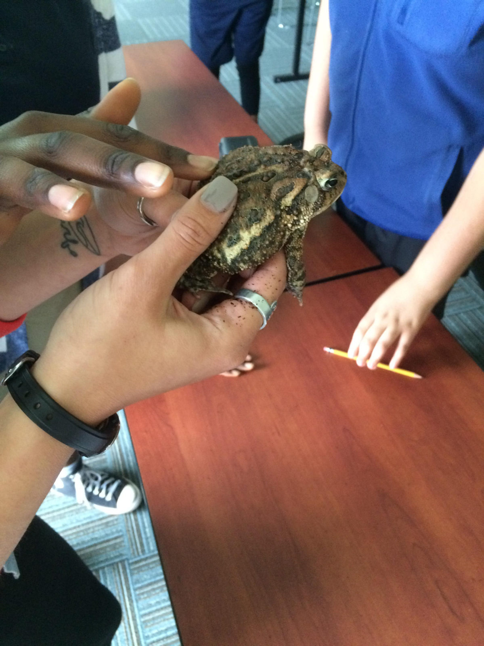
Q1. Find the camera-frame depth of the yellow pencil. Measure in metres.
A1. approximately 0.909 metres

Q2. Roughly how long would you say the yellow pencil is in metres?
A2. approximately 0.179 metres

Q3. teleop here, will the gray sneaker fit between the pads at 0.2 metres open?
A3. yes

